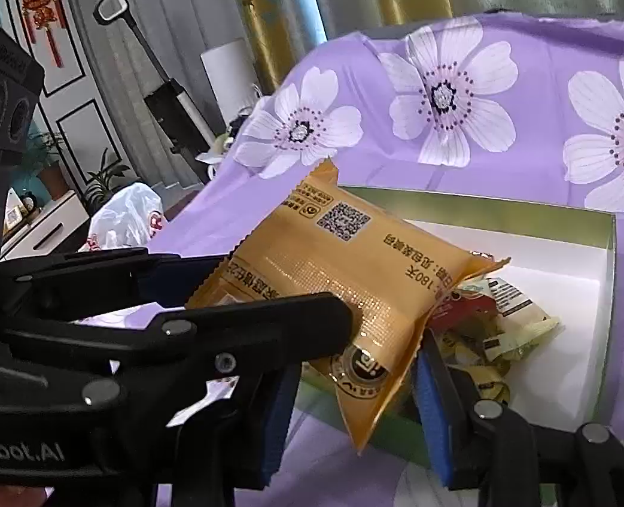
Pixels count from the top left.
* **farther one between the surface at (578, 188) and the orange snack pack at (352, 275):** the surface at (578, 188)
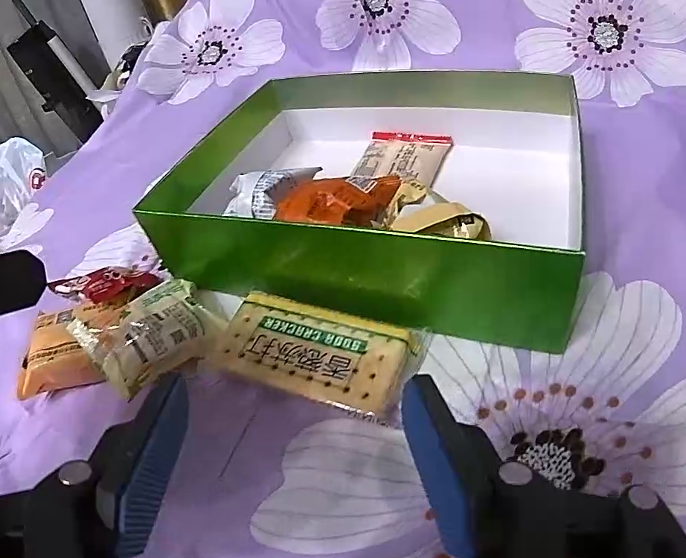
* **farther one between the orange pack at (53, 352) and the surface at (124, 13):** the surface at (124, 13)
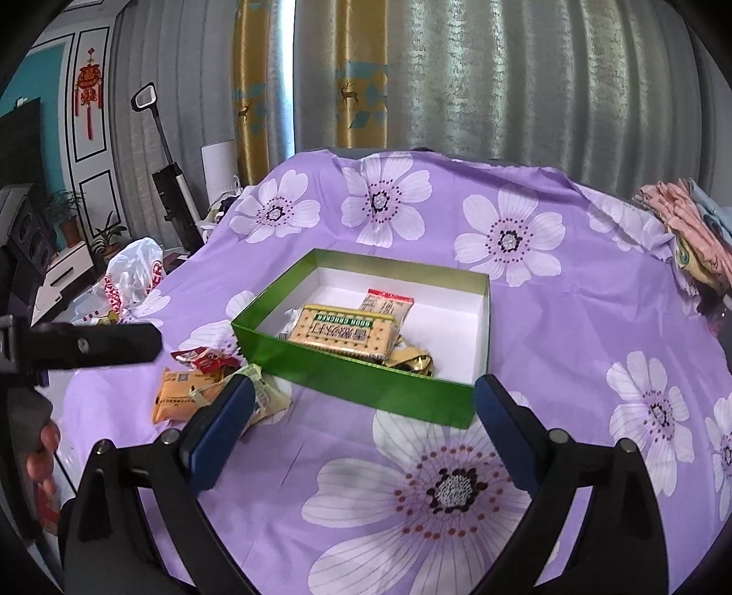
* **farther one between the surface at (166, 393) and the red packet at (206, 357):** the red packet at (206, 357)
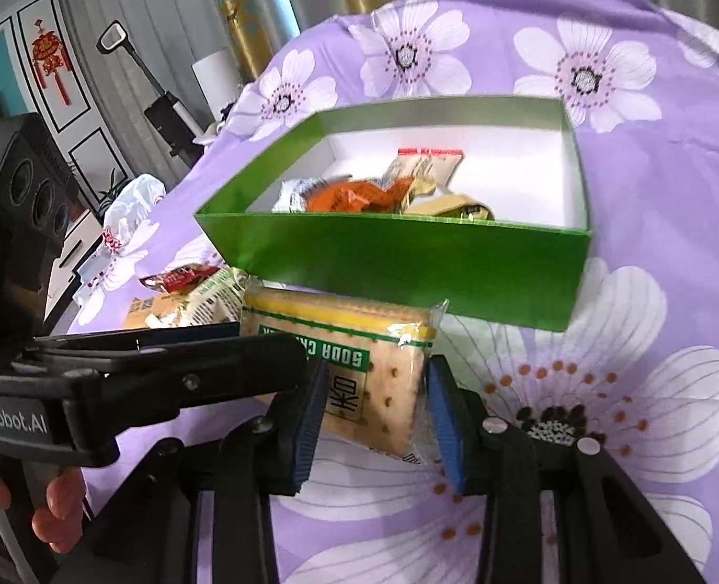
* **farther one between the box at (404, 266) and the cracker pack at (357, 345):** the box
